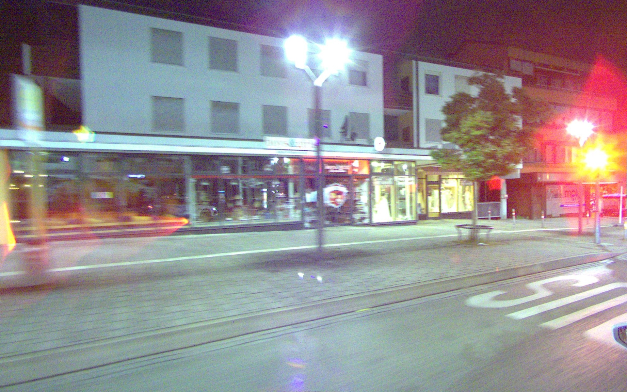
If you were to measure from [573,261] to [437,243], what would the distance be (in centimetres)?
335

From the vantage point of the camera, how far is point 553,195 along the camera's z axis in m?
27.1

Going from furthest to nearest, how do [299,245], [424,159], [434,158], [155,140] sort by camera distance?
1. [424,159]
2. [434,158]
3. [155,140]
4. [299,245]

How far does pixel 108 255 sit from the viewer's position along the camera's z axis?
25.2 ft

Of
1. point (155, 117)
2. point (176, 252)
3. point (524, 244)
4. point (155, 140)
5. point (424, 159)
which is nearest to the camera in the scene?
point (176, 252)

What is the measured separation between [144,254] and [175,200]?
7950mm

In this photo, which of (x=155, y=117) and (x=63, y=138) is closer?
(x=63, y=138)

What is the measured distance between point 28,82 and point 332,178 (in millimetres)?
13241

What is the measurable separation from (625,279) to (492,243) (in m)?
4.09

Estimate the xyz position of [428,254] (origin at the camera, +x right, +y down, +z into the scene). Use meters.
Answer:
(2.88, 1.38, 8.20)

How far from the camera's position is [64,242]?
9.30 meters

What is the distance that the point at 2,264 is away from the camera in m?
6.65

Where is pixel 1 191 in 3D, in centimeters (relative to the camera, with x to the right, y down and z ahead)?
(-928, -19, 950)

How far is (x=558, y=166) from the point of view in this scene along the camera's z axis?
26890 millimetres

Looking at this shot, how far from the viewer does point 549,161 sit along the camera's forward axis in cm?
2675

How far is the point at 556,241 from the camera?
431 inches

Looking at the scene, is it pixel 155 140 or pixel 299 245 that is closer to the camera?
pixel 299 245

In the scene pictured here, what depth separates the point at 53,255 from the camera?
753 cm

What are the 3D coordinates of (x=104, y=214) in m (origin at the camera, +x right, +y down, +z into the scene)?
(-7.22, 0.52, 10.99)

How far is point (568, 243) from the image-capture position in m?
10.9

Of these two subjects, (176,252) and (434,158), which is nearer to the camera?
(176,252)

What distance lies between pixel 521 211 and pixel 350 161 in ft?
56.5

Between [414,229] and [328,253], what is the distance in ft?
21.8
